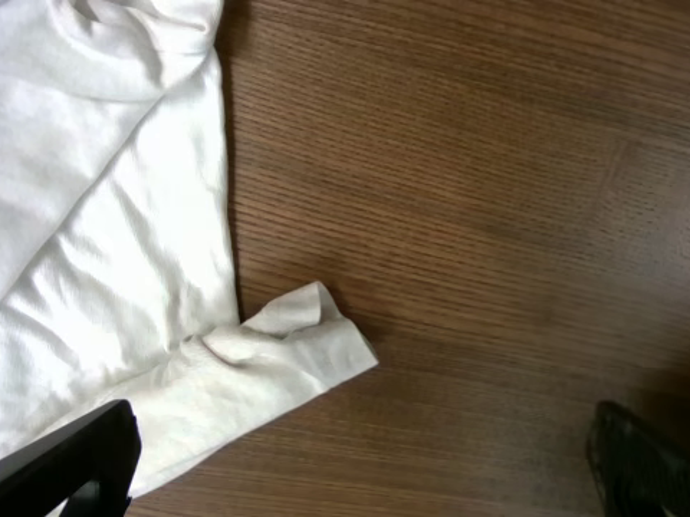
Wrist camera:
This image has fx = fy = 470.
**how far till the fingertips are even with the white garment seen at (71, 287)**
8.3 centimeters

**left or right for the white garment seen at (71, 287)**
left

